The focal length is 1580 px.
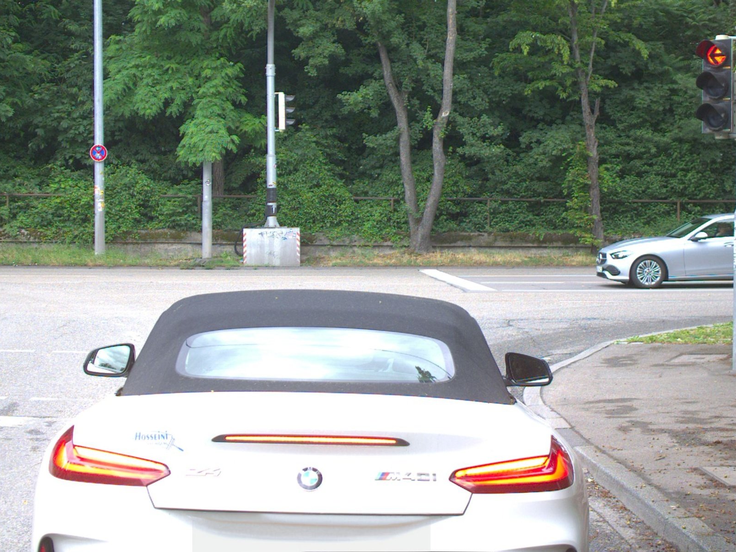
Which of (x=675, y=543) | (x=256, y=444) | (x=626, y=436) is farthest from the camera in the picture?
(x=626, y=436)

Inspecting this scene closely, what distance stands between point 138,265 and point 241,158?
251 inches

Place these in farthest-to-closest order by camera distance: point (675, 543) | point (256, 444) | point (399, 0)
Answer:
1. point (399, 0)
2. point (675, 543)
3. point (256, 444)

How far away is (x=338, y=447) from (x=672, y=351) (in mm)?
13416

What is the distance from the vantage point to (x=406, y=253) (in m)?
40.5

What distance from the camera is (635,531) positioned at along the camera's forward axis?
27.9 feet

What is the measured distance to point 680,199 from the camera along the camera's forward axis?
41512mm

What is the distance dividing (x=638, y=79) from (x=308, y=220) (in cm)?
1095

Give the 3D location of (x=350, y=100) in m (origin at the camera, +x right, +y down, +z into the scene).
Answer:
(-0.48, -4.86, 43.82)

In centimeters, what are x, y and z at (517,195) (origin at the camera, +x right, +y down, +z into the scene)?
(393, -210, 4147)

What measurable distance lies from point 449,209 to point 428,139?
207cm

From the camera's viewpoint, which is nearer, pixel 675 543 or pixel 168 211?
pixel 675 543

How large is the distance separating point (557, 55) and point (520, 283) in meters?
13.3

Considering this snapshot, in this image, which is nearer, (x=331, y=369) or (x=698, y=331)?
(x=331, y=369)

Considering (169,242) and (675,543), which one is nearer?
(675,543)

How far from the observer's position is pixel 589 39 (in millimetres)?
39772

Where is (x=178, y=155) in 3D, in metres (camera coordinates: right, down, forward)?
(-5.14, -3.24, 42.70)

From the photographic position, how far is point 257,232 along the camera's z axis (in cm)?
3903

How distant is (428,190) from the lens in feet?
133

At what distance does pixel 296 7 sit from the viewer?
1751 inches

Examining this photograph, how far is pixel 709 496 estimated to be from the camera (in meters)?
9.00

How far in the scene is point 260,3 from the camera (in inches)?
1522

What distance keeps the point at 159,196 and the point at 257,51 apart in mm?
5393
